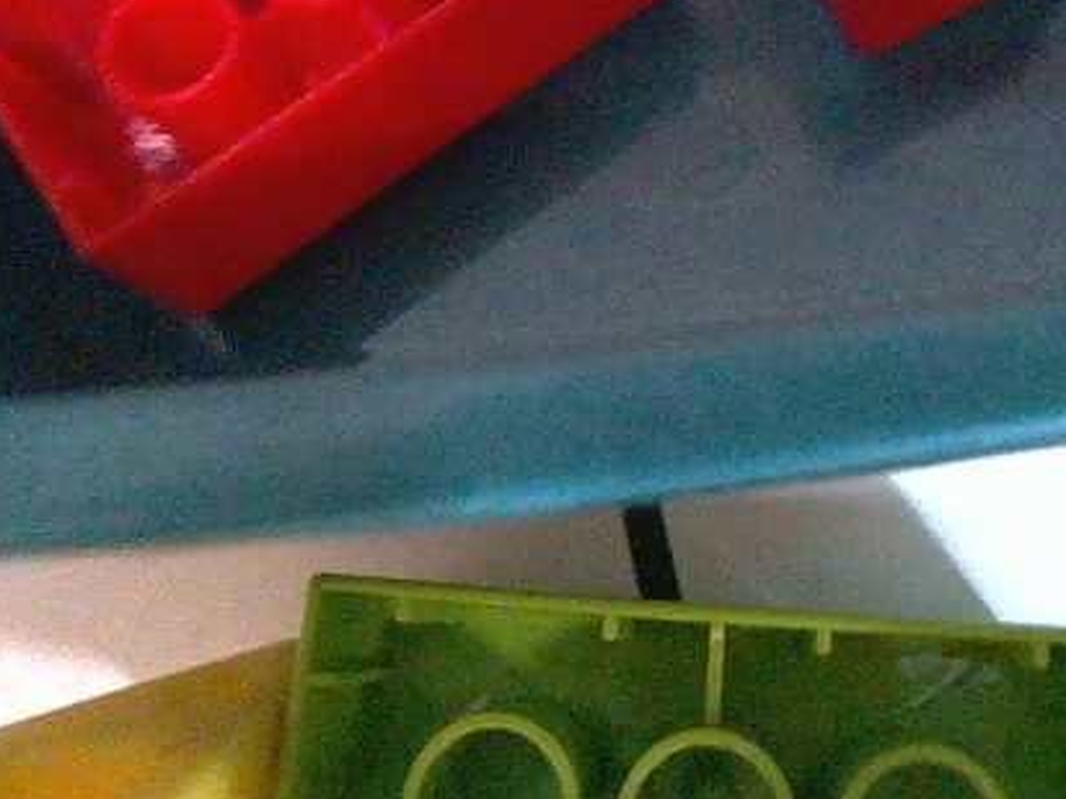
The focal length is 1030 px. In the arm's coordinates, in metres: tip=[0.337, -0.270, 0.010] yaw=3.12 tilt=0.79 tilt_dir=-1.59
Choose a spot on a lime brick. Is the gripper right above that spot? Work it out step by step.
Lime brick: at (707, 727)
Going straight down, the gripper lands at: (703, 688)
Error right in the picture: about 0.000 m
Error up in the picture: about -0.002 m
Picture right, in the arm's axes = (cos(yaw), sin(yaw)) = (cos(3.12), sin(3.12)) = (-1.000, 0.022)
Picture up, in the arm's axes = (-sin(yaw), cos(yaw)) = (-0.022, -1.000)
Move = error right * picture right + error up * picture up = 0.000 * (-1.000, 0.022) + (-0.002) * (-0.022, -1.000) = (0.000, 0.002) m
New position = tip + move = (0.337, -0.270) + (0.000, 0.002) = (0.337, -0.268) m
Distance to move = sqrt(0.000^2 + 0.002^2) = 0.002 m
Lined up (within 0.02 m)? 0.002 < 0.02, so yes
